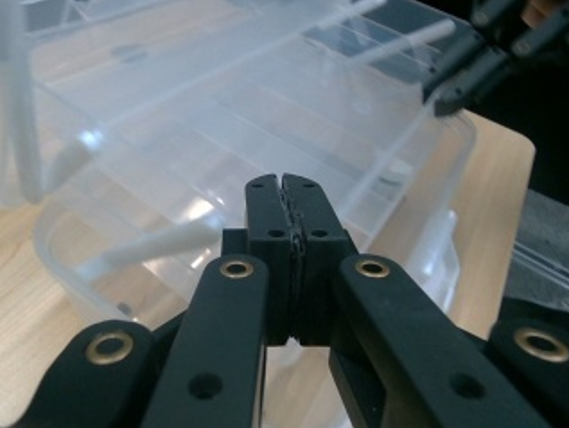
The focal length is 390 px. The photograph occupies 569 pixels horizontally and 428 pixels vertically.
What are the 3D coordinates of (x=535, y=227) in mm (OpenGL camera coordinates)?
(894, -48, -1465)

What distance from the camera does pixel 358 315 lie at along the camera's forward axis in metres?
0.070

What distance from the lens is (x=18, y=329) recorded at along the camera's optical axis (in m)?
0.254

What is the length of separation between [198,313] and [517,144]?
587mm

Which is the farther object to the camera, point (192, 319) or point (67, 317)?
point (67, 317)

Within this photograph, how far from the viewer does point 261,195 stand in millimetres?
115

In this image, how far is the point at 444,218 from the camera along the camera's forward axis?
26.8 centimetres

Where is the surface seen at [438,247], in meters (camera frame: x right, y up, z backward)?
(0.095, -0.021, -0.250)

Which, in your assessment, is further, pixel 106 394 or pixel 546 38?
pixel 546 38

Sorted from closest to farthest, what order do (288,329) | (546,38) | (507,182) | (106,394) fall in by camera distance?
(106,394)
(288,329)
(546,38)
(507,182)

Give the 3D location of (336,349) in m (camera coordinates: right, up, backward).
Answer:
(0.011, -0.030, -0.087)

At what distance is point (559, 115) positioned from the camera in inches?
43.90

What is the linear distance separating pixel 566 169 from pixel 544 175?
0.174 ft

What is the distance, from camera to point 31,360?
24.4 cm

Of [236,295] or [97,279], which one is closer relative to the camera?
[236,295]

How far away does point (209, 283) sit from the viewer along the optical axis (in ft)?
0.238

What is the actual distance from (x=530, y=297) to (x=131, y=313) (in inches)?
51.61

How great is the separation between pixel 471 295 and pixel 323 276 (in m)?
0.321

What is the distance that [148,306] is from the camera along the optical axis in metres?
0.285

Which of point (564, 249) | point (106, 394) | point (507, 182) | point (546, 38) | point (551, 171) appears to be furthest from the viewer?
point (564, 249)

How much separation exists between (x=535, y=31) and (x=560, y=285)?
1355mm

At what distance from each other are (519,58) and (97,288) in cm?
30.7

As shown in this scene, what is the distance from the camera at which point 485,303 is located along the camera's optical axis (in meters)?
0.357
